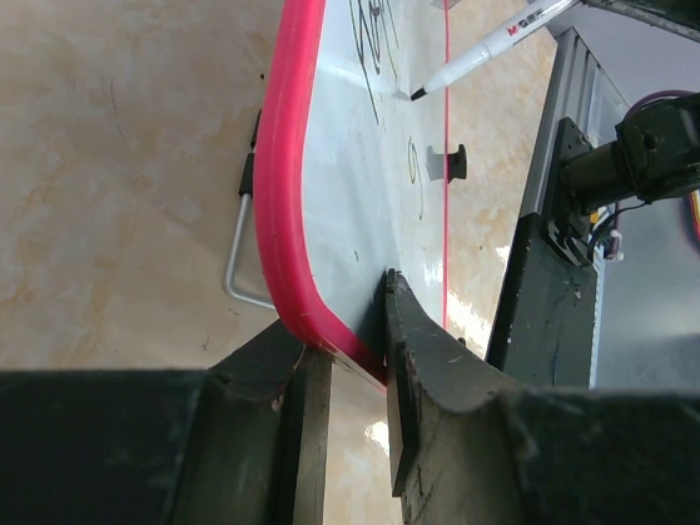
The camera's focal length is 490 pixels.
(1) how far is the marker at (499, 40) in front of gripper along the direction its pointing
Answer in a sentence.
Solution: Looking down the gripper's axis, the fingertips are behind the marker at (499, 40) by 10.2cm.
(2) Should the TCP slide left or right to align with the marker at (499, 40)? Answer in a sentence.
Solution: For alignment with the marker at (499, 40), the direction of travel is right.
